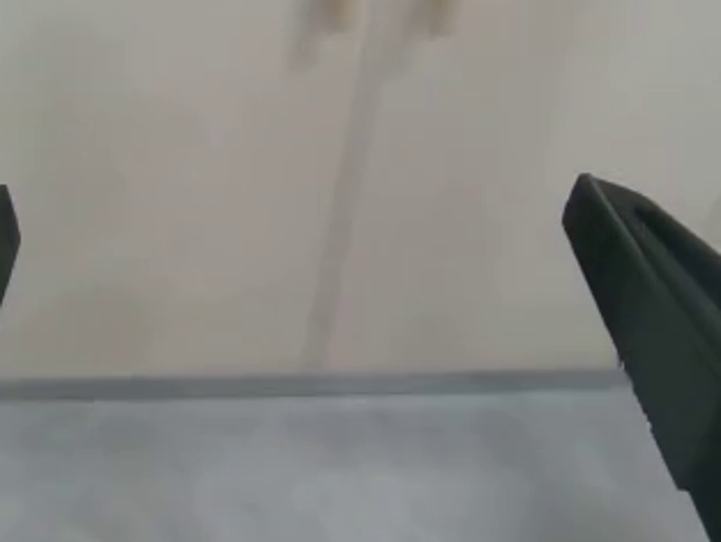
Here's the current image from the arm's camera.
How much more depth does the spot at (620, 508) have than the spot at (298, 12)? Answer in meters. roughly 0.404 m
